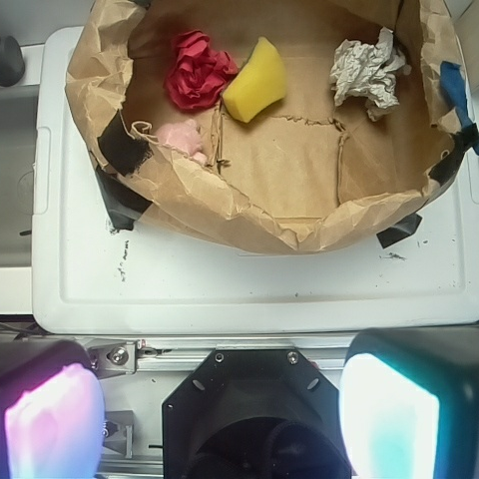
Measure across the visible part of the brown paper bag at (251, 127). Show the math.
True size ~ 21.7 cm
Opposite edges: (78, 127), (460, 127)
Apparent size = 460 - 78 = 382 px
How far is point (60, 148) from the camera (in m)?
0.29
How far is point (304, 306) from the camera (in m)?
0.27
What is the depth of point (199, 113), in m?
0.29
